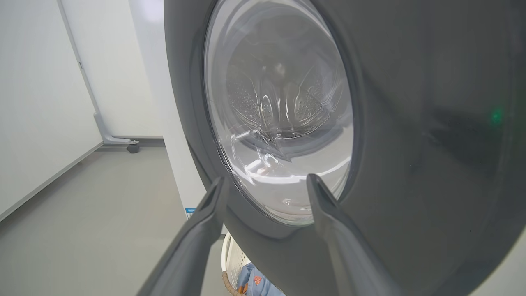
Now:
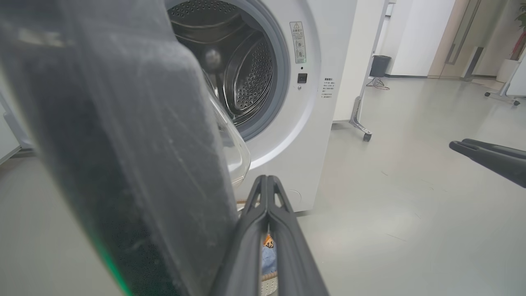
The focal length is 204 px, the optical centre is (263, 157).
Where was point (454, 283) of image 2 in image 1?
out of view
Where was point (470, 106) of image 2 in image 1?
out of view
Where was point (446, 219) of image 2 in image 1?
out of view
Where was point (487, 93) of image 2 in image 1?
out of view
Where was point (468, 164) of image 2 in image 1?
out of view
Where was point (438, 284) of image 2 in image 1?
out of view
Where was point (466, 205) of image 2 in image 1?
out of view
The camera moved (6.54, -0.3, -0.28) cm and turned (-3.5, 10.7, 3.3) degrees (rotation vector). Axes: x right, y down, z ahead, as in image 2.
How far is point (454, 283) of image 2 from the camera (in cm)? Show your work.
Same point in image 1: out of view, so can't triangulate
Estimated depth: about 53.1 cm
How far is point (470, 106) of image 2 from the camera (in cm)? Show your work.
Same point in image 1: out of view, so can't triangulate
Estimated depth: about 202.1 cm
